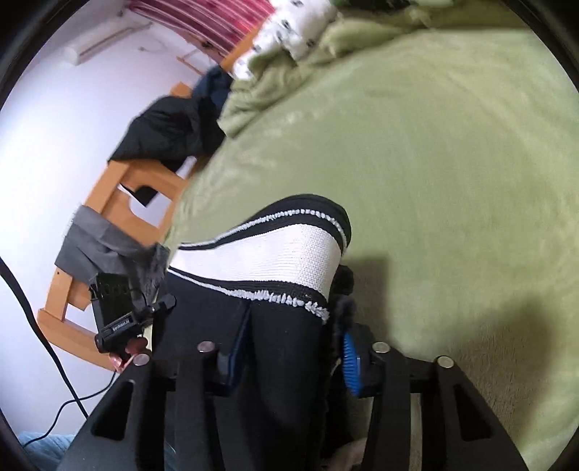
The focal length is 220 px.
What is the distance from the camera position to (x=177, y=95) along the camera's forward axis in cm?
80.2

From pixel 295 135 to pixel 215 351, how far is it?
356mm

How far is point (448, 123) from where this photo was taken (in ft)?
0.466

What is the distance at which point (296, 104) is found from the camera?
0.433 meters

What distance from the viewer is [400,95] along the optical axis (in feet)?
0.664

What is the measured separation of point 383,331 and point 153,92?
2.230 metres

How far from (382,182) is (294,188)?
12.1cm

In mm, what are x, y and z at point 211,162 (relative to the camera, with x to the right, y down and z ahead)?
(-331, -339, 816)

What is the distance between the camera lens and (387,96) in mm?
219

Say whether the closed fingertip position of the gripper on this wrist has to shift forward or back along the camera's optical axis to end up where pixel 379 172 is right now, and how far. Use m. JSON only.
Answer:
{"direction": "forward", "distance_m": 0.052}

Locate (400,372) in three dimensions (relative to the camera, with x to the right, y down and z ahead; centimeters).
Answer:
(3.6, 4.3, 6.1)

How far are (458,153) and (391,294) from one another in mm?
124

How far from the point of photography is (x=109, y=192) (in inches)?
24.22

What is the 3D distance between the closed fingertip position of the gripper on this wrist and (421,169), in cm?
14.2

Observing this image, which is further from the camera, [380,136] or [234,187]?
[234,187]

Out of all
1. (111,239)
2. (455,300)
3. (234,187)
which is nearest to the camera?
(455,300)

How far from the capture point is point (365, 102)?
0.246 metres

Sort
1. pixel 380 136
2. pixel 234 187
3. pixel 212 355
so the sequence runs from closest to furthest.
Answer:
1. pixel 212 355
2. pixel 380 136
3. pixel 234 187

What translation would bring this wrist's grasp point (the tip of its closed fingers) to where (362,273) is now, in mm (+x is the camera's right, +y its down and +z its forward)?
(47, -18, 23)

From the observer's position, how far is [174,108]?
695 millimetres

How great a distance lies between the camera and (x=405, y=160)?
0.165 metres

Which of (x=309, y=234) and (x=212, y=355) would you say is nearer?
(x=212, y=355)

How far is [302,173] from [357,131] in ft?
0.283

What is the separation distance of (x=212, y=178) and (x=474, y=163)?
2.232ft

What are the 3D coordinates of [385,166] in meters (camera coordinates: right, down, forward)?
(0.082, -0.072, 0.179)

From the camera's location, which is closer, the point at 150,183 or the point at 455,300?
the point at 455,300

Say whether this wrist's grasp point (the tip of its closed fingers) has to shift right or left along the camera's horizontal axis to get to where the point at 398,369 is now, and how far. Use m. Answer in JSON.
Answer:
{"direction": "right", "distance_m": 0.035}
